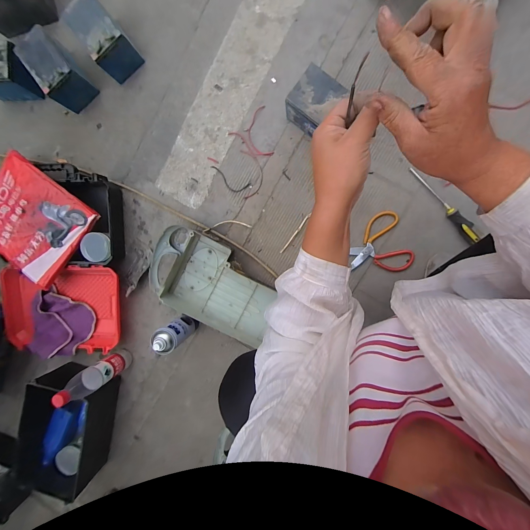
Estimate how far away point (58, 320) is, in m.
0.76
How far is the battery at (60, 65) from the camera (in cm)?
71.8
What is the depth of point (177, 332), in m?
0.66
